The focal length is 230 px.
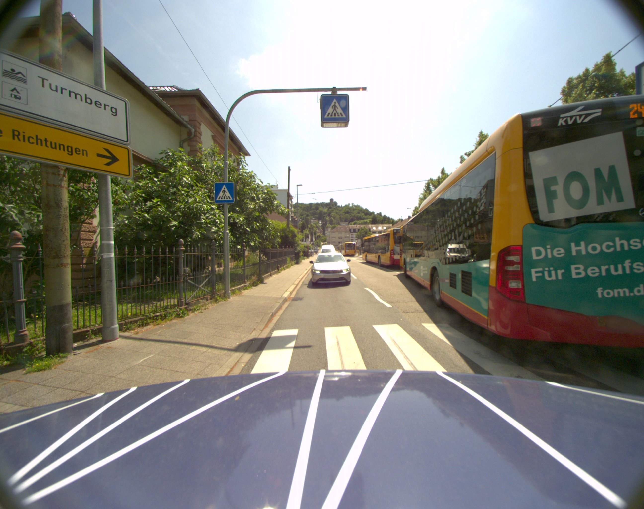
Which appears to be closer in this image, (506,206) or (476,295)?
(506,206)

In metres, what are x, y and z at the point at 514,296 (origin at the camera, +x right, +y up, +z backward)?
(2.26, -0.47, -2.68)

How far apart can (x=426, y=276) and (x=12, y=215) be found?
873 centimetres

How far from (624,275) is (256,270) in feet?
31.7

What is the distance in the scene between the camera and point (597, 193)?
2.36 meters

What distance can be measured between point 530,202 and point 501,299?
1.15 m

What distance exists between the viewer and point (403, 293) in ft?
26.7

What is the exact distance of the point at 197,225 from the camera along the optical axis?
8942 mm

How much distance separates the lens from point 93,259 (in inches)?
137

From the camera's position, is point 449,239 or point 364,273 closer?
point 449,239

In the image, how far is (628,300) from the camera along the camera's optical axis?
2323 mm

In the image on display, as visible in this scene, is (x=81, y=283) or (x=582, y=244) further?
(x=81, y=283)

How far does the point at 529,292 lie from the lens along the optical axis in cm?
251

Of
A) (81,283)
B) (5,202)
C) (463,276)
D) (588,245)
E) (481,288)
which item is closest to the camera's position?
(588,245)

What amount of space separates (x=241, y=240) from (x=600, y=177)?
9.16 meters

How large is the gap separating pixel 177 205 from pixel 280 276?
6695 millimetres

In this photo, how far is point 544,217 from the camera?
2478 millimetres

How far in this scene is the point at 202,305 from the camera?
583 centimetres

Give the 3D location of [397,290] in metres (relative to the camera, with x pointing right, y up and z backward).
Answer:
(2.88, -1.29, -8.80)

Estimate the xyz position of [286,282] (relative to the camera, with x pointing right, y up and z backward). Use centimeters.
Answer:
(-185, -128, -1132)

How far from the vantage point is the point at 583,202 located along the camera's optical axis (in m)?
2.41

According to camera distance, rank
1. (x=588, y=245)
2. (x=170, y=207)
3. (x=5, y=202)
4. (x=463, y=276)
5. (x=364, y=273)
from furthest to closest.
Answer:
(x=364, y=273) → (x=170, y=207) → (x=5, y=202) → (x=463, y=276) → (x=588, y=245)

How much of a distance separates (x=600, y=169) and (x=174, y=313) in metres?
7.00
